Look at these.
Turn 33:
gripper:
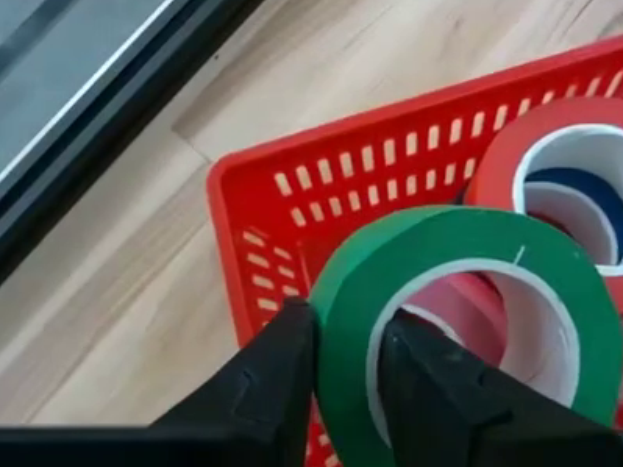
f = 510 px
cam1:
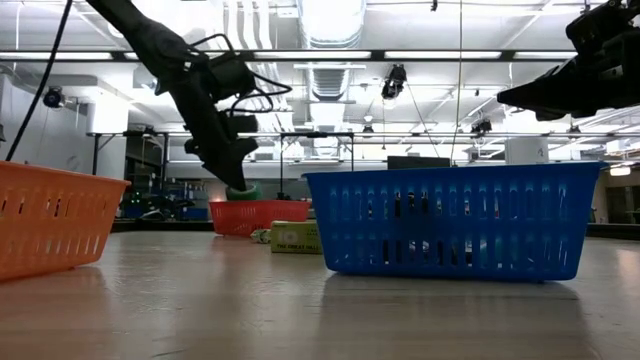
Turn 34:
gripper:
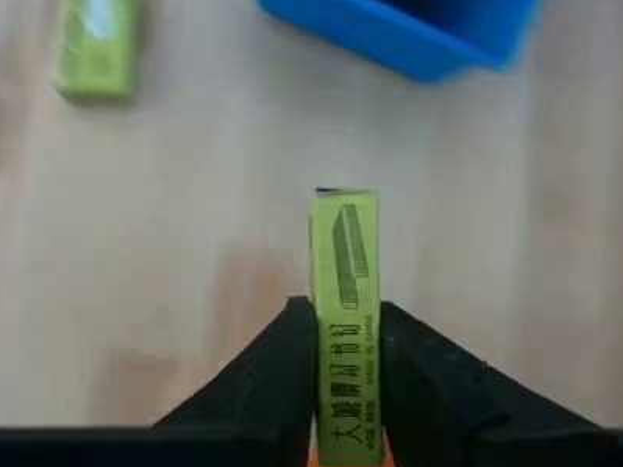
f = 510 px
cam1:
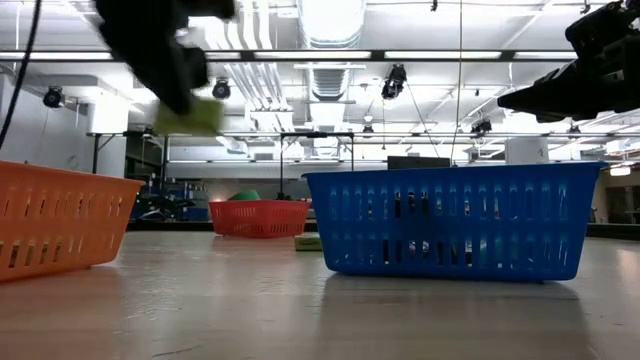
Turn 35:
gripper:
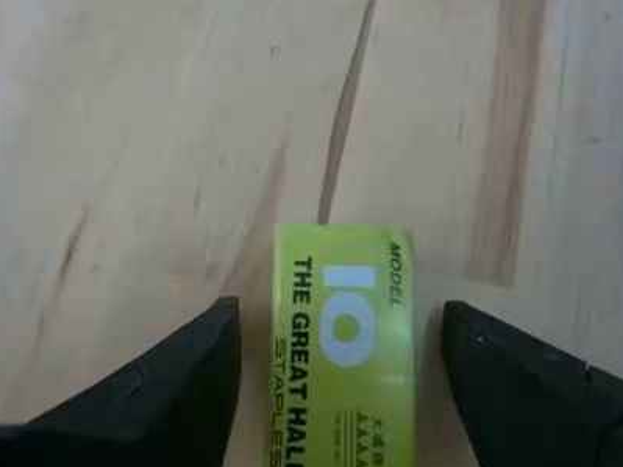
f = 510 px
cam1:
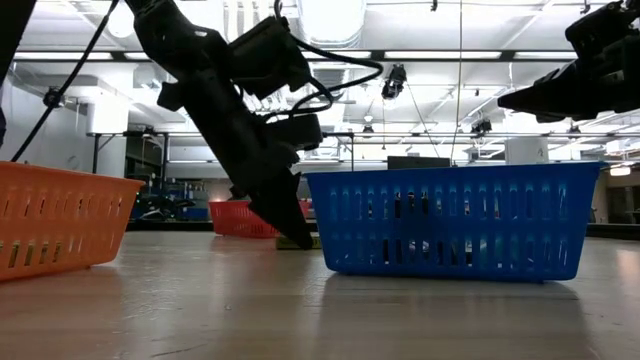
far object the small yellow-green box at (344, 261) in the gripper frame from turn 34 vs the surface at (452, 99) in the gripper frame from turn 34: the surface at (452, 99) in the gripper frame from turn 34
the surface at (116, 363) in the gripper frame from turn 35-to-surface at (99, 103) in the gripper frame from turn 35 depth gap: 2.1 cm
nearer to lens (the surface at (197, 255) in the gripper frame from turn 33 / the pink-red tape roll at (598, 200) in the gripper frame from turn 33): the pink-red tape roll at (598, 200) in the gripper frame from turn 33
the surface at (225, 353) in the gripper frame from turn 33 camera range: 19.4 cm
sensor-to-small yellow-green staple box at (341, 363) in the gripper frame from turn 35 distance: 9.5 cm
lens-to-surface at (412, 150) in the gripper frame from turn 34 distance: 24.9 cm
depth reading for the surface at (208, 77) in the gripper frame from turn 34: 23.6 cm
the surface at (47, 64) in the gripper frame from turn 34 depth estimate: 22.2 cm
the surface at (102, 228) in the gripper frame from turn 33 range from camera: 22.0 cm
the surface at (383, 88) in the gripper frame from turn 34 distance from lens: 25.1 cm
